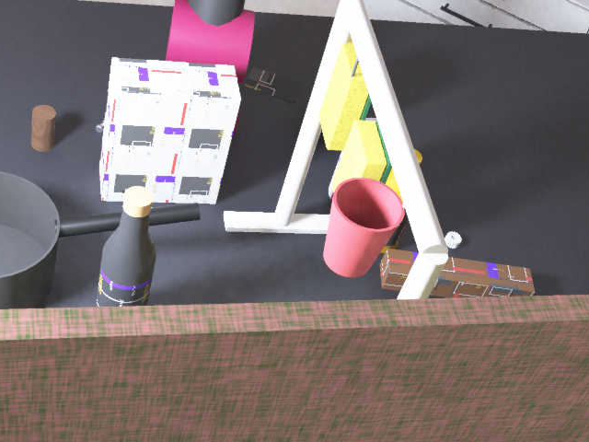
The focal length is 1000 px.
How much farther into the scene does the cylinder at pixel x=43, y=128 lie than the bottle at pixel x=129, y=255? 0.27 m
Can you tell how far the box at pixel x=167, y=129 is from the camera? 1.28 m
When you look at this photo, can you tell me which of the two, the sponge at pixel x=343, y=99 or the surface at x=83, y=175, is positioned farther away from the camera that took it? The surface at x=83, y=175
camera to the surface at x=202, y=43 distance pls 1.35 m
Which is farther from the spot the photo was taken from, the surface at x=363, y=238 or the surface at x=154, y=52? The surface at x=154, y=52
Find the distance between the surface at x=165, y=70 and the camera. 1.26 m
